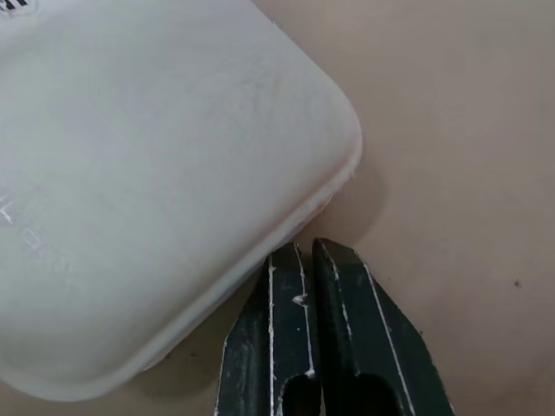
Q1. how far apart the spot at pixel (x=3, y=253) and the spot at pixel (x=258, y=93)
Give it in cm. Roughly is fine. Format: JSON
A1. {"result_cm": 6}

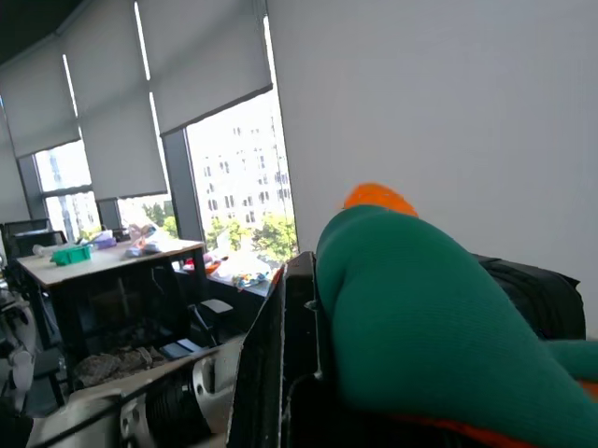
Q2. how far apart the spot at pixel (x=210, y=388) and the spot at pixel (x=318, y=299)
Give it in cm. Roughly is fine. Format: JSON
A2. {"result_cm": 25}

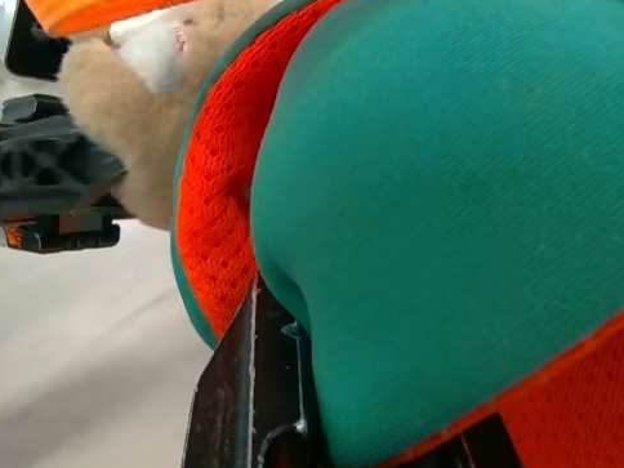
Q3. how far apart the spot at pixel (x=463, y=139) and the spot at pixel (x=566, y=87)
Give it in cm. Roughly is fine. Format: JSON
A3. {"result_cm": 1}

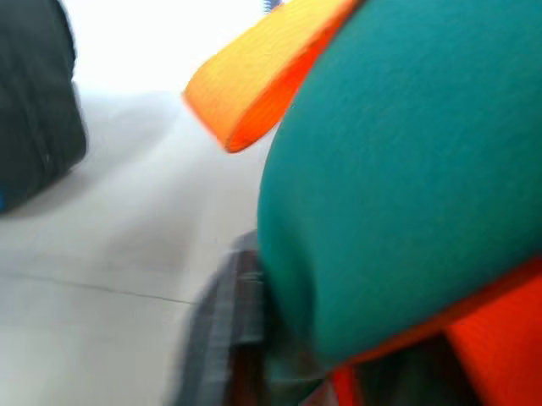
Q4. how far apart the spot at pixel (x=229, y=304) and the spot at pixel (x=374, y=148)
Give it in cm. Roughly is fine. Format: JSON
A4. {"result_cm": 4}

